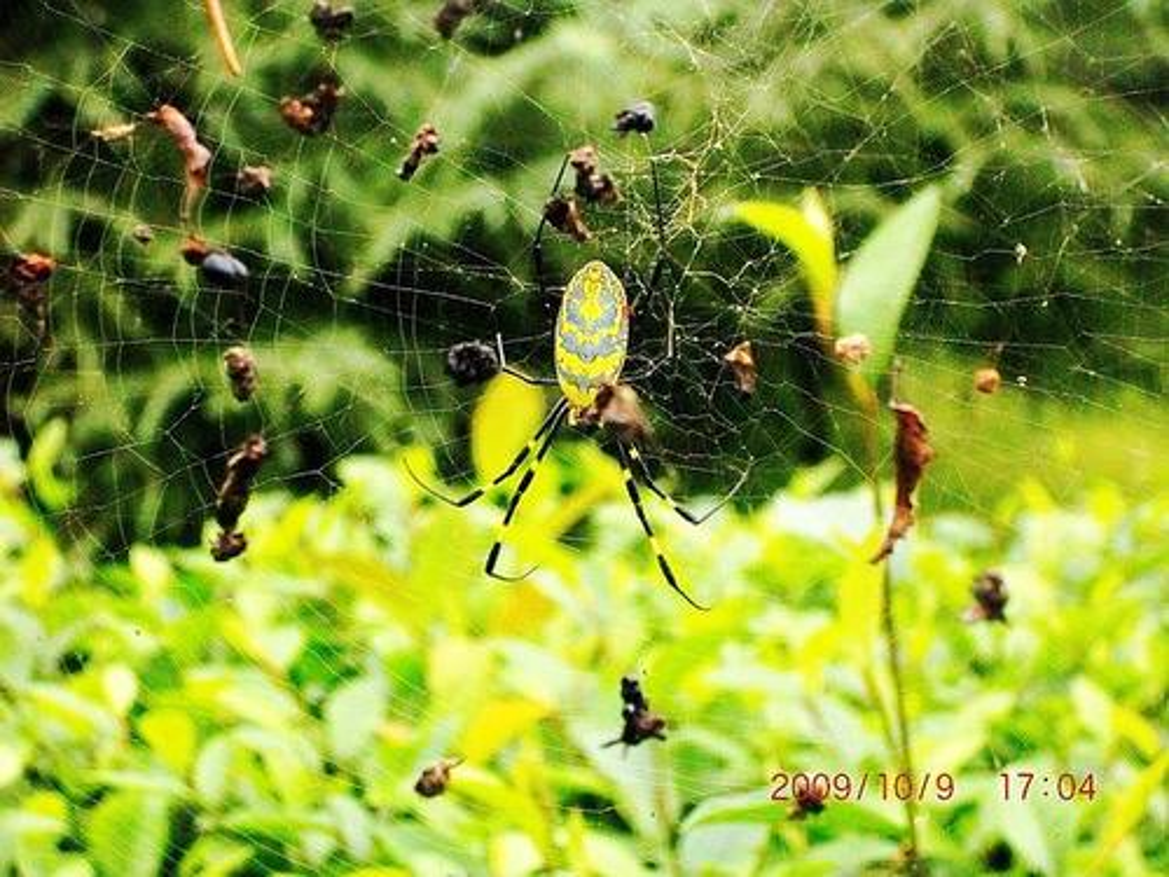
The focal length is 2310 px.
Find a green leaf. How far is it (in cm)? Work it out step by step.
Location: (887, 277)
Endpoints: (861, 373), (927, 188)
Size in the image = √((927 - 861)² + (373 - 188)²) = 196 px
Real size ≈ 2.3 cm
Distance = focal length · real size / size in the image = 2310 · 2.3 / 196 = 27.1 cm
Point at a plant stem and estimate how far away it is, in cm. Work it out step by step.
Location: (901, 714)
Endpoints: (884, 562), (917, 873)
Size in the image = √((917 - 884)² + (873 - 562)²) = 313 px
Real size ≈ 3.9 cm
Distance = focal length · real size / size in the image = 2310 · 3.9 / 313 = 28.8 cm
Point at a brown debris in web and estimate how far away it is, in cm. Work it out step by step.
Location: (905, 473)
Endpoints: (882, 560), (915, 410)
Size in the image = √((915 - 882)² + (560 - 410)²) = 154 px
Real size ≈ 1.7 cm
Distance = focal length · real size / size in the image = 2310 · 1.7 / 154 = 25.5 cm
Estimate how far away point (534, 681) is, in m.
0.34
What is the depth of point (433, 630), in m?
0.35
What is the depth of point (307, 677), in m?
0.40
